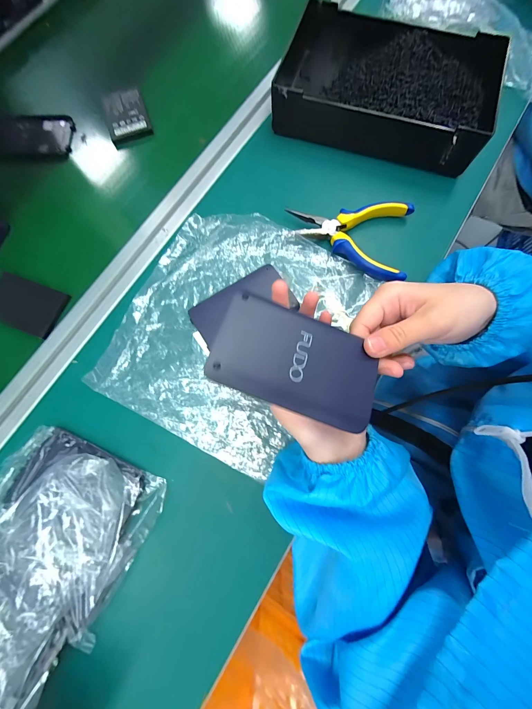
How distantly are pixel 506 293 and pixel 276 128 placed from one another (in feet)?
1.131

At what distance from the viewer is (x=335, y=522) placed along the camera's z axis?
190 millimetres

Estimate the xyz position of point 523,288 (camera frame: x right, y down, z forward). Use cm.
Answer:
(18.4, -4.7, 19.4)

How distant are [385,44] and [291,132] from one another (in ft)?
0.520

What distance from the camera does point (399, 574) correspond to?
17.0 cm

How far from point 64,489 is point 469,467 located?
13.46 inches

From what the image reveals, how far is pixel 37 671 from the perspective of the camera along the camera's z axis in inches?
8.12

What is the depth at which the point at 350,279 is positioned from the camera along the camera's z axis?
31.7 centimetres

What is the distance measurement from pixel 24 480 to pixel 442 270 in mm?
434

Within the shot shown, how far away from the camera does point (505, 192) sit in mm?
578

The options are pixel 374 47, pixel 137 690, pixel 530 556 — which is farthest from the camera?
pixel 374 47

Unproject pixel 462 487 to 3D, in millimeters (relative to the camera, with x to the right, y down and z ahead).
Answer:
(140, 95, 192)

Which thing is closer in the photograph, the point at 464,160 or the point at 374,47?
the point at 464,160

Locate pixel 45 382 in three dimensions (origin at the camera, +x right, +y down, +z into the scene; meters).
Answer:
(-0.251, 0.032, 0.309)

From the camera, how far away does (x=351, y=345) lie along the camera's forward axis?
7.80 inches

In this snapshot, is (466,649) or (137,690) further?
(137,690)

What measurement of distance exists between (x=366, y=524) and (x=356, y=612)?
5.1cm

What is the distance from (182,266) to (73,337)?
15.6cm

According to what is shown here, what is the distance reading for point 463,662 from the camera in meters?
0.084

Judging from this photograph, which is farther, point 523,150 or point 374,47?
point 523,150

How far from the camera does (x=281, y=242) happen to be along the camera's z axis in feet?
1.065

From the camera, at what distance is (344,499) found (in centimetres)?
18.0

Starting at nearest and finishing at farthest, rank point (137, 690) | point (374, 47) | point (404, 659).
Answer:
point (404, 659)
point (137, 690)
point (374, 47)
